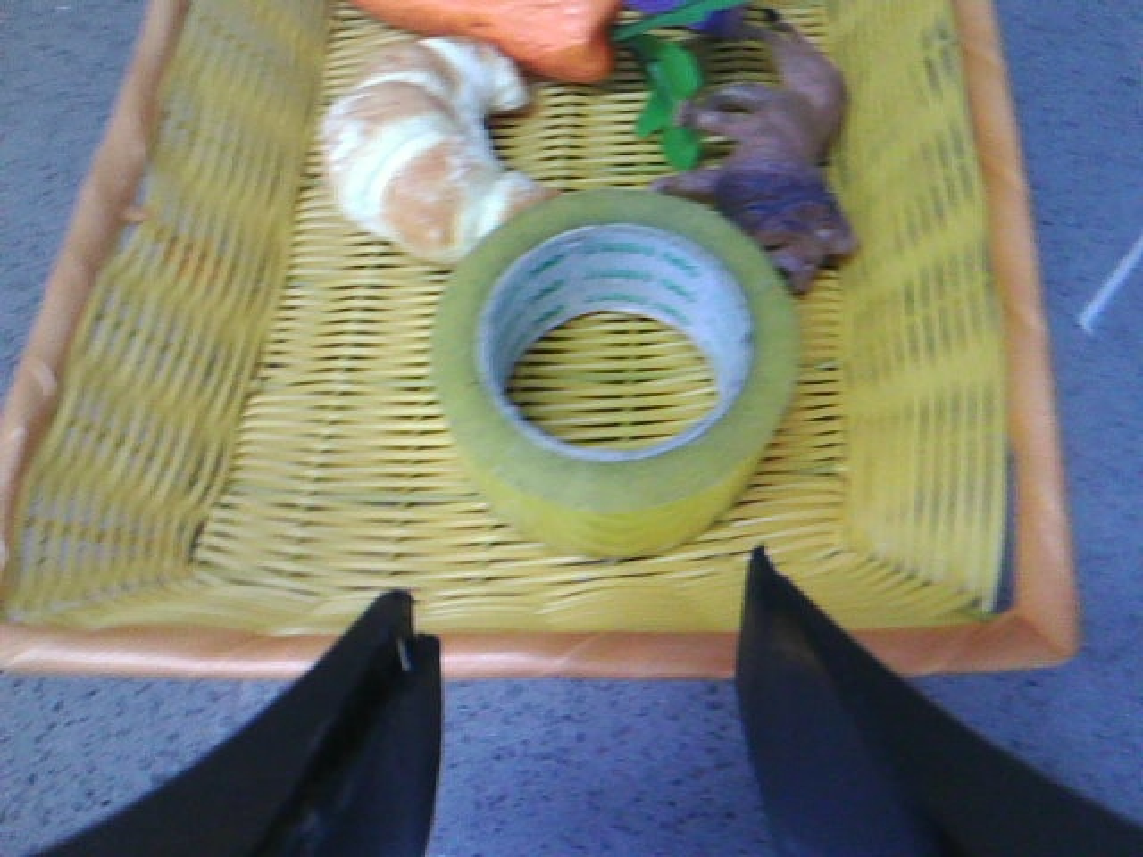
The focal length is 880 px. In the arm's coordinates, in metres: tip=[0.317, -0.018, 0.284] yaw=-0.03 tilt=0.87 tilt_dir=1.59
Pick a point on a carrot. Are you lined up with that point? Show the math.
Carrot: pixel (558, 36)
Spot straight below the gripper: (624, 790)
Error right in the image: about -0.014 m
Error up in the image: about 0.277 m
Image right, in the arm's axes = (cos(yaw), sin(yaw)) = (cos(-0.03), sin(-0.03)) = (1.000, -0.030)
Image up, in the arm's axes = (-sin(yaw), cos(yaw)) = (0.030, 1.000)
Move = error right * image right + error up * image up = -0.014 * (1.000, -0.030) + 0.277 * (0.030, 1.000) = (-0.006, 0.277) m
New position = tip + move = (0.317, -0.018) + (-0.006, 0.277) = (0.311, 0.259) m
Distance to move = sqrt((-0.006)^2 + 0.277^2) = 0.277 m
Lined up (within 0.02 m)? 0.277 >= 0.02, so no
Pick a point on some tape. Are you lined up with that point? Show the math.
Tape: pixel (661, 257)
Spot straight below the gripper: (624, 790)
Error right in the image: about 0.019 m
Error up in the image: about 0.156 m
Image right, in the arm's axes = (cos(yaw), sin(yaw)) = (cos(-0.03), sin(-0.03)) = (1.000, -0.030)
Image up, in the arm's axes = (-sin(yaw), cos(yaw)) = (0.030, 1.000)
Move = error right * image right + error up * image up = 0.019 * (1.000, -0.030) + 0.156 * (0.030, 1.000) = (0.024, 0.155) m
New position = tip + move = (0.317, -0.018) + (0.024, 0.155) = (0.341, 0.137) m
Distance to move = sqrt(0.024^2 + 0.155^2) = 0.157 m
Lined up (within 0.02 m)? 0.157 >= 0.02, so no
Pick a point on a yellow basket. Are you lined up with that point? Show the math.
Yellow basket: pixel (227, 463)
Spot straight below the gripper: (624, 790)
Error right in the image: about -0.130 m
Error up in the image: about 0.103 m
Image right, in the arm's axes = (cos(yaw), sin(yaw)) = (cos(-0.03), sin(-0.03)) = (1.000, -0.030)
Image up, in the arm's axes = (-sin(yaw), cos(yaw)) = (0.030, 1.000)
Move = error right * image right + error up * image up = -0.130 * (1.000, -0.030) + 0.103 * (0.030, 1.000) = (-0.127, 0.107) m
New position = tip + move = (0.317, -0.018) + (-0.127, 0.107) = (0.190, 0.089) m
Distance to move = sqrt((-0.127)^2 + 0.107^2) = 0.166 m
Lined up (within 0.02 m)? 0.166 >= 0.02, so no
